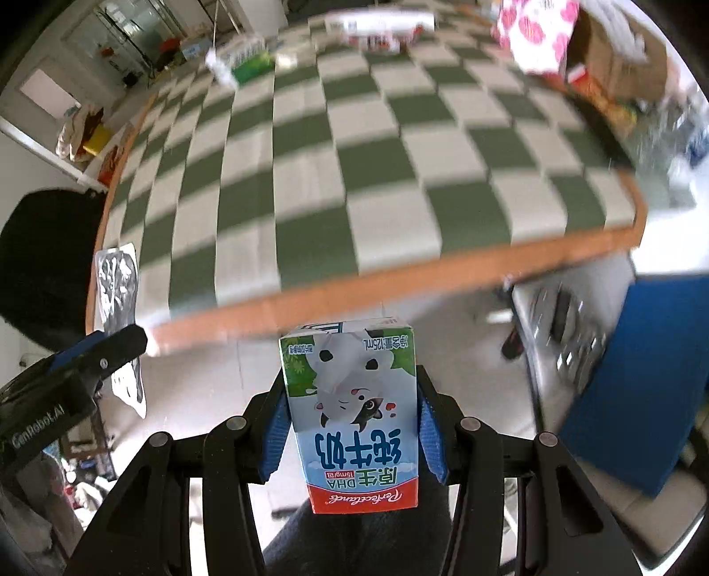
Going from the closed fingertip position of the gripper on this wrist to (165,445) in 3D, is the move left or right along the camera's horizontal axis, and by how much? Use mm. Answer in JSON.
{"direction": "left", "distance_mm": 56}

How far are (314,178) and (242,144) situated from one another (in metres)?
0.14

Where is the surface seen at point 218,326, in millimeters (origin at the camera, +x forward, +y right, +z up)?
(269, -143, -27)

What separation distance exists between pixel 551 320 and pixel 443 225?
0.41m

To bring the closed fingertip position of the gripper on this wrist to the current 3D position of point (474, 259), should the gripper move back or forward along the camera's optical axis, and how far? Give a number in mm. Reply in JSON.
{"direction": "forward", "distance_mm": 108}

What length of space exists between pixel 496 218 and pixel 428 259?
81 millimetres

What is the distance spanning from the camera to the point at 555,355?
443 millimetres

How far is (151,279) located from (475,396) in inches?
37.89

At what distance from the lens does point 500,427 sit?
81.1 centimetres

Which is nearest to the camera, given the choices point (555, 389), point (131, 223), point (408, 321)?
point (131, 223)

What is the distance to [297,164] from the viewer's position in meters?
0.27

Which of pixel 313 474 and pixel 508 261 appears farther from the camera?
pixel 508 261

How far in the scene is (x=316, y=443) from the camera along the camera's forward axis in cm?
9.3

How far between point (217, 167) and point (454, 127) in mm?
299

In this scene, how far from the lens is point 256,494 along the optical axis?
0.90 meters

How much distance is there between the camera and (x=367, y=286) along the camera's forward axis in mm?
248

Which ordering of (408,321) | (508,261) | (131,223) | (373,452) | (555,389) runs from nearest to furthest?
1. (373,452)
2. (508,261)
3. (131,223)
4. (555,389)
5. (408,321)

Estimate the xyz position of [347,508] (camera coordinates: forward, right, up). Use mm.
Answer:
(91, -2, -86)

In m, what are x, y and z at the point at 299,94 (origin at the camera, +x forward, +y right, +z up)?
(0.305, -0.075, 0.294)

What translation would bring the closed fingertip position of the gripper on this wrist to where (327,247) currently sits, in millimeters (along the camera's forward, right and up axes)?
(119, -23, 86)

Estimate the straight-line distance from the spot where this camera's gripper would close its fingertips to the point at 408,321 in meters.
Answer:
0.84

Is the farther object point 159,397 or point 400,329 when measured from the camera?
point 159,397

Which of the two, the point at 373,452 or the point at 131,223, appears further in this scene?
the point at 131,223

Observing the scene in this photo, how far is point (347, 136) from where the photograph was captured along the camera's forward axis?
0.27m

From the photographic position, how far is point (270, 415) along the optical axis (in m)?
0.08

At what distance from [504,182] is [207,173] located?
1.173 ft

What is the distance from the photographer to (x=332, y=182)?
26.1 centimetres
